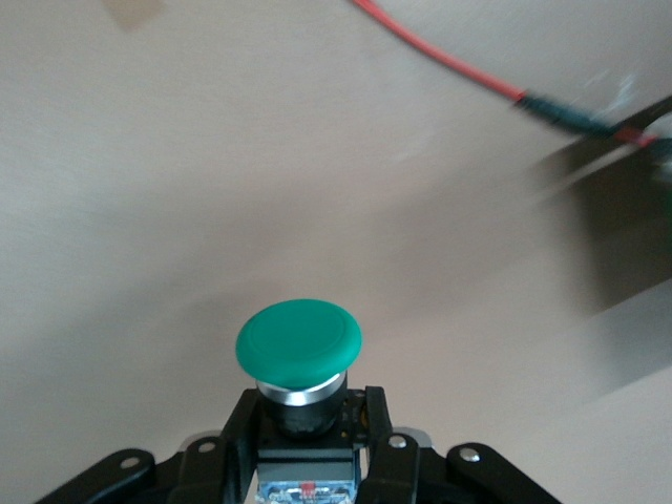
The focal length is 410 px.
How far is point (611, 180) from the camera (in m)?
0.239
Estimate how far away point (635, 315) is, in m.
0.274
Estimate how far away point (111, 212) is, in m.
0.210
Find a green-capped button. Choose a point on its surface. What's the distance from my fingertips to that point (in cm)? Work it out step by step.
Where the fingertips would meet: at (313, 410), depth ≈ 16.4 cm
Green-capped button: at (299, 341), depth ≈ 12.7 cm
Ahead = object depth - fingertip depth = 12.7 - 16.4 = -3.7 cm
Right of the fingertips ≈ -0.2 cm
Down from the fingertips ≈ -3.6 cm
Straight-line distance = √(ahead² + right² + down²) = √((-3.7)² + (-0.2)² + (-3.6)²) = 5.2 cm
